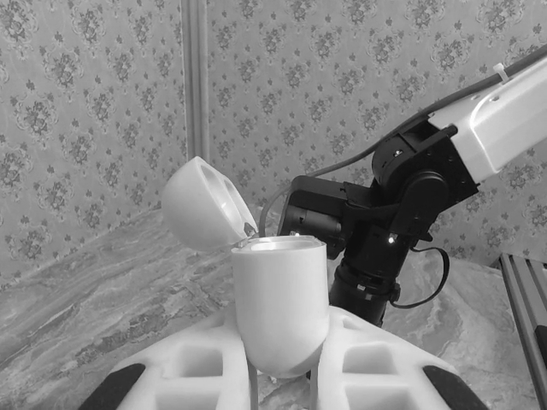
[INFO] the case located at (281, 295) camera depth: 66 mm.
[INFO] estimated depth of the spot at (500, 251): 680 mm.
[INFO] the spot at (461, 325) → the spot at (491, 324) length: 49 mm.
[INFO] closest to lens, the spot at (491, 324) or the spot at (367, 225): The spot at (367, 225).
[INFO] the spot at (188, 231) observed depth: 72 mm.
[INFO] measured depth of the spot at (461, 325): 490 mm.
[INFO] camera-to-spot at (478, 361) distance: 433 mm.
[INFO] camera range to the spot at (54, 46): 504 mm.
